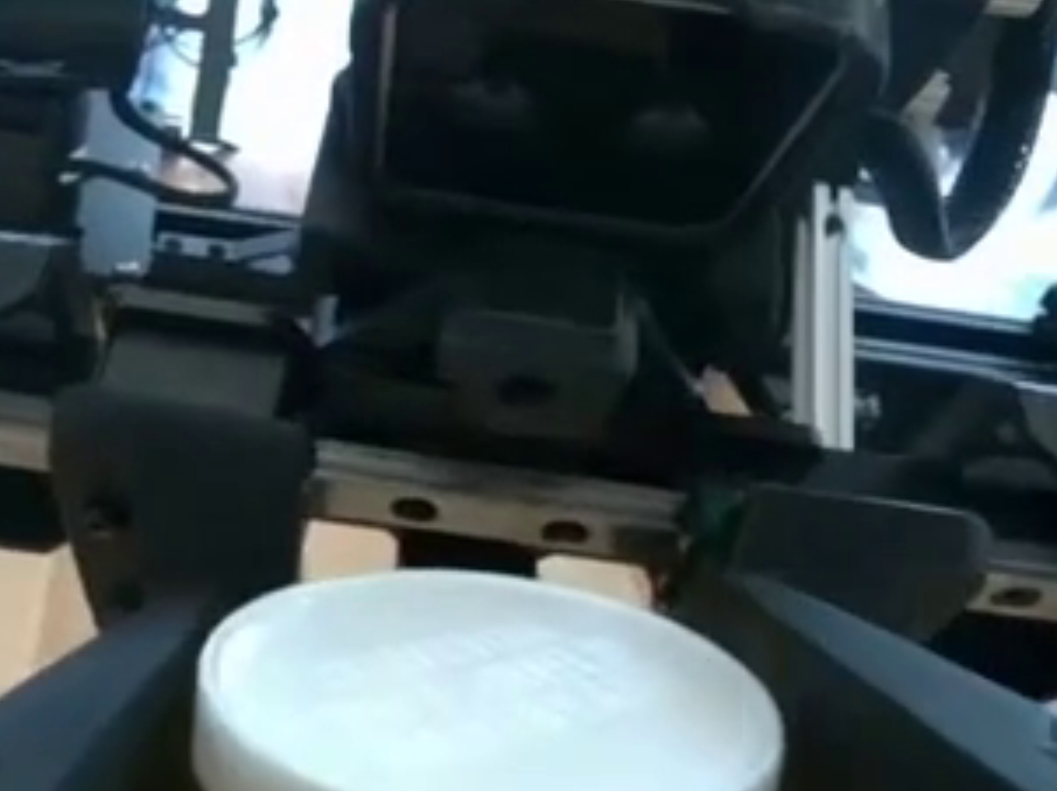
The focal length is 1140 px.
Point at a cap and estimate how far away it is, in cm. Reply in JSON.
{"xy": [484, 715], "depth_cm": 7.9}
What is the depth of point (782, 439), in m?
0.138
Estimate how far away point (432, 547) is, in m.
0.142
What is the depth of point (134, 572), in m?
0.135
